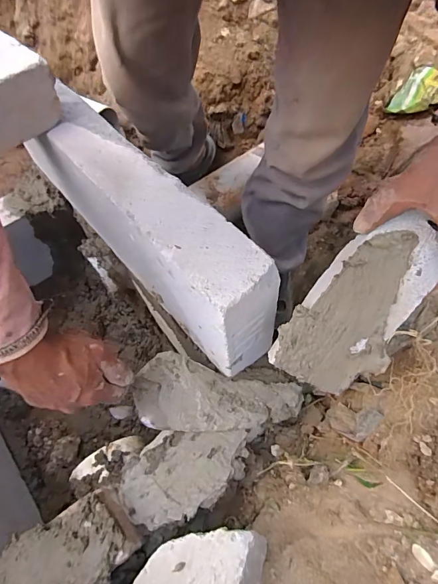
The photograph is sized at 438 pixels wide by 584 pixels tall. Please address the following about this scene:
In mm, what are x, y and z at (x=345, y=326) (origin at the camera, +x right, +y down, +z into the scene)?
(115, 31, 337)

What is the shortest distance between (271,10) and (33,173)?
670 mm

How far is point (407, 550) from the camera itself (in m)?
0.326

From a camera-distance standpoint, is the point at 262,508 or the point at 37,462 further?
the point at 37,462

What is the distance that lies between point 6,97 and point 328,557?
0.593m

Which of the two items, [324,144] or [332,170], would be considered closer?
[324,144]

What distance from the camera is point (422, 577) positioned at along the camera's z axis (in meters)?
0.309

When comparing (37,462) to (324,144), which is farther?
(37,462)

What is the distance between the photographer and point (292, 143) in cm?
47.7

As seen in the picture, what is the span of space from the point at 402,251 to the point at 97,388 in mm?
313

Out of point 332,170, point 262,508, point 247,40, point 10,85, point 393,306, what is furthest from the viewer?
point 247,40

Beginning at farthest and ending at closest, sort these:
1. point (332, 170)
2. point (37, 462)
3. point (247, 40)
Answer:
point (247, 40) > point (37, 462) > point (332, 170)

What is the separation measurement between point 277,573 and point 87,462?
0.974 feet

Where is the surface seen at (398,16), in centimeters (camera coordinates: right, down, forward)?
(18.4, -28.3, 38.2)

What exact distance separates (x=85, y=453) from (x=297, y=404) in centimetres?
47.8

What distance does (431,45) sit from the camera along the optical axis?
2.631ft

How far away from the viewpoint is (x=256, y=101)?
0.881 m

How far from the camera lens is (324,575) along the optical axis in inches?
14.20

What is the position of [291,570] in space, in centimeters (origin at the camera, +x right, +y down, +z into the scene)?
(7.3, 28.0, 37.5)

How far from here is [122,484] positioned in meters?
0.425

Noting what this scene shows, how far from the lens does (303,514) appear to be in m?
0.424

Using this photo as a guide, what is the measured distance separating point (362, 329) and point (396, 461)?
0.146m

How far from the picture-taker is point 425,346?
40.9 centimetres
